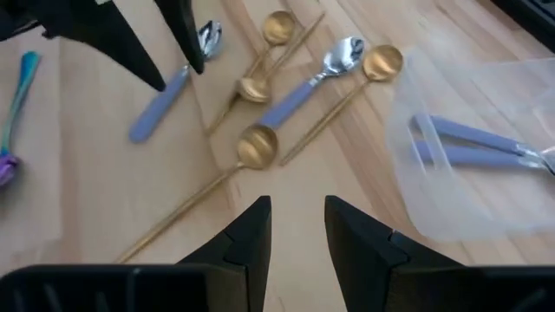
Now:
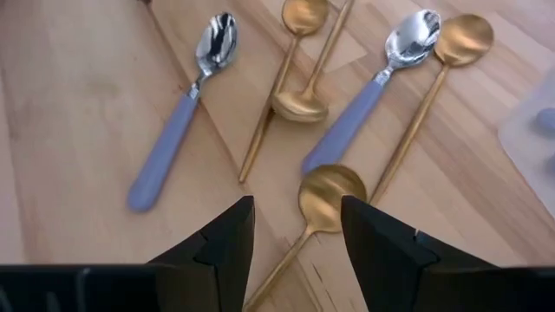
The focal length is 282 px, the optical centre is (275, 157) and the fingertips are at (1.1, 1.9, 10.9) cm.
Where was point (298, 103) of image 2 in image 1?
[253, 88]
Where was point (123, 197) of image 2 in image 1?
[127, 133]
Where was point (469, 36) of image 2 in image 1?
[385, 61]
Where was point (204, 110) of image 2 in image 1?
[191, 86]
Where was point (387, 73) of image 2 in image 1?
[320, 76]
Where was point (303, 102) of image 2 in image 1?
[256, 88]
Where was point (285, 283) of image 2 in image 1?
[215, 193]
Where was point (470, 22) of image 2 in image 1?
[387, 52]
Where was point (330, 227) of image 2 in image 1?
[253, 164]
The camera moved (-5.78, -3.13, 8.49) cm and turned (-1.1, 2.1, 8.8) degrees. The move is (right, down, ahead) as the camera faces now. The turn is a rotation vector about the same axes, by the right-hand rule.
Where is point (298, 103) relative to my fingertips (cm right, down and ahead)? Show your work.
Match in image 1: (253, 88)
Lens distortion: small
Without the rotation = (253, 88) rotated by (1.1, -2.1, -8.8) degrees = (232, 87)
Parallax in x = 232 - 298 = -66 px
Pixels from centre = 232 - 275 = -43 px
Depth = (focal length · move right - pixels from centre · move ahead) / parallax = (282 · (-5.78) - (-43) · 8.49) / (-66) = (-1629.96 - (-365.07)) / (-66) = -1264.89 / (-66) = 19.2 cm
Right of the camera = (x - centre x) · depth / focal length = (298 - 275) · 19.2 / 282 = 1.6 cm
Down from the camera = (y - centre y) · depth / focal length = (103 - 157) · 19.2 / 282 = -3.7 cm
Offset = (right, down, depth) - fingertips = (1.6, -3.7, 19.2) - (1.1, 1.9, 10.9) = (0.5, -5.6, 8.3) cm
Between the fingers? no
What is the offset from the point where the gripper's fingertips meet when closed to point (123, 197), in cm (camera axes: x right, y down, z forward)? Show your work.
Match in image 1: (127, 133)
Lens distortion: small
Without the rotation = (127, 133) rotated by (1.1, -2.1, -8.8) degrees = (111, 151)
Parallax in y = 151 - 197 = -46 px
Pixels from centre = 151 - 157 = -6 px
Depth = (focal length · move down - pixels from centre · move ahead) / parallax = (282 · (-3.13) - (-6) · 8.49) / (-46) = (-882.66 - (-50.94)) / (-46) = -831.72 / (-46) = 18.1 cm
Right of the camera = (x - centre x) · depth / focal length = (123 - 275) · 18.1 / 282 = -9.8 cm
Down from the camera = (y - centre y) · depth / focal length = (197 - 157) · 18.1 / 282 = 2.6 cm
Offset = (right, down, depth) - fingertips = (-9.8, 2.6, 18.1) - (1.1, 1.9, 10.9) = (-10.9, 0.7, 7.2) cm
Between the fingers? no
